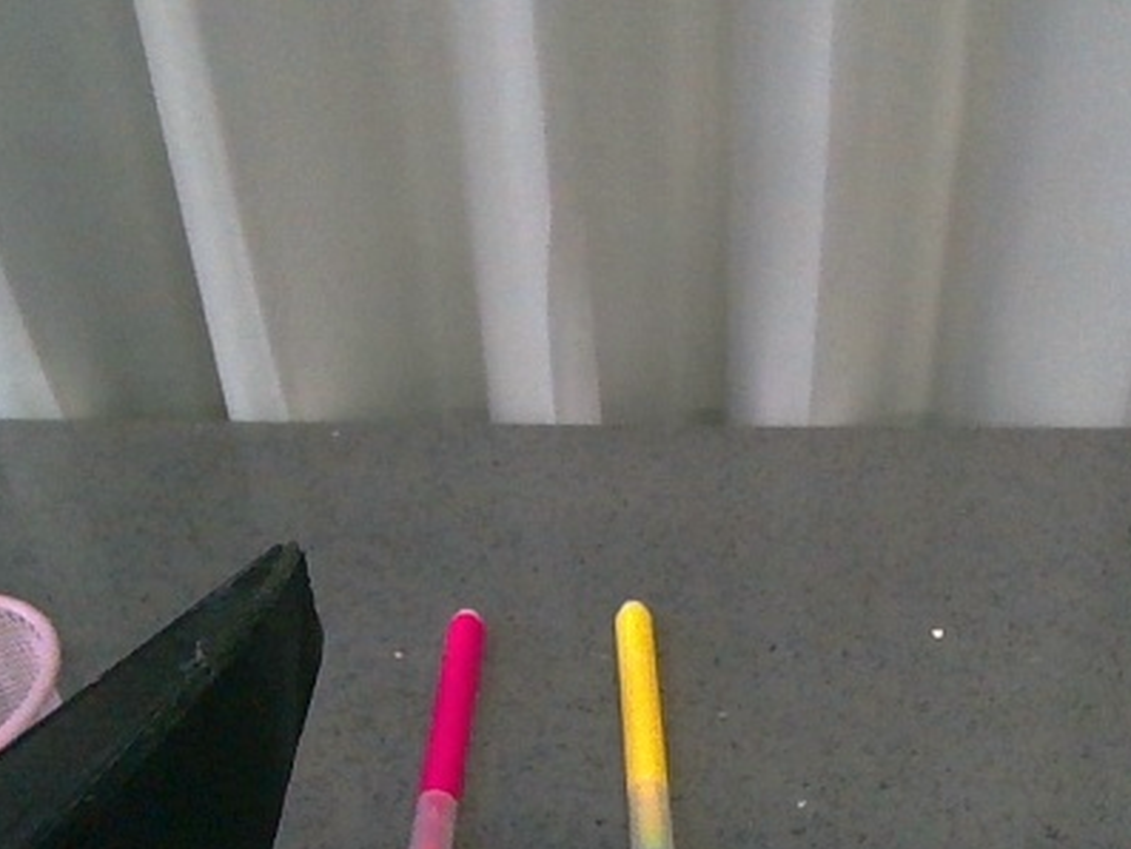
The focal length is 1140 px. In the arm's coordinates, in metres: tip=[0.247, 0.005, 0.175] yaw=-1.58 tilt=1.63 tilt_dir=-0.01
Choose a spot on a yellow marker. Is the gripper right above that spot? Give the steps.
Yellow marker: pixel (648, 764)
Going straight down, the gripper lands: below the picture
Error right in the picture ≈ -0.027 m
Error up in the picture ≈ 0.235 m
Picture right, in the arm's axes = (cos(yaw), sin(yaw)) = (cos(-1.58), sin(-1.58)) = (-0.009, -1.000)
Picture up, in the arm's axes = (-sin(yaw), cos(yaw)) = (1.000, -0.009)
Move = error right × picture right + error up × picture up = -0.027 × (-0.009, -1.000) + 0.235 × (1.000, -0.009) = (0.235, 0.025) m
Target = tip + move = (0.247, 0.005) + (0.235, 0.025) = (0.482, 0.030) m
Length of the move = √(0.235² + 0.025²) = 0.236 m
Lined up (within 0.02 m)? 0.236 ≥ 0.02, so no
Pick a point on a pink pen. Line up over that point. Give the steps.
Pink pen: pixel (457, 688)
Going straight down, the gripper lands: below the picture
Error right in the picture ≈ -0.108 m
Error up in the picture ≈ 0.272 m
Picture right, in the arm's axes = (cos(yaw), sin(yaw)) = (cos(-1.58), sin(-1.58)) = (-0.009, -1.000)
Picture up, in the arm's axes = (-sin(yaw), cos(yaw)) = (1.000, -0.009)
Move = error right × picture right + error up × picture up = -0.108 × (-0.009, -1.000) + 0.272 × (1.000, -0.009) = (0.273, 0.106) m
Target = tip + move = (0.247, 0.005) + (0.273, 0.106) = (0.520, 0.111) m
Length of the move = √(0.273² + 0.106²) = 0.293 m
Lined up to begin with (within 0.02 m)? 0.293 ≥ 0.02, so no
